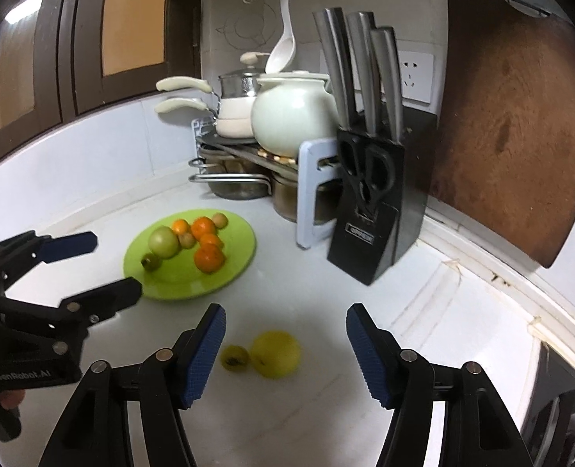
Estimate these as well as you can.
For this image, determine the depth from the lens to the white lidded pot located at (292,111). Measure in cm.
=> The white lidded pot located at (292,111) sits about 29.1cm away.
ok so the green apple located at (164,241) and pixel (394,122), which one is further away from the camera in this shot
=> The green apple located at (164,241) is deeper.
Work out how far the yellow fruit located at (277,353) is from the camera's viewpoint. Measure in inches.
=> Its depth is about 7.7in.
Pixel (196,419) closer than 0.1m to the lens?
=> No.
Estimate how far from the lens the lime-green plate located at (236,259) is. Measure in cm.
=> It's 33.9cm away.
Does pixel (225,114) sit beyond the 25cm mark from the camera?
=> Yes.
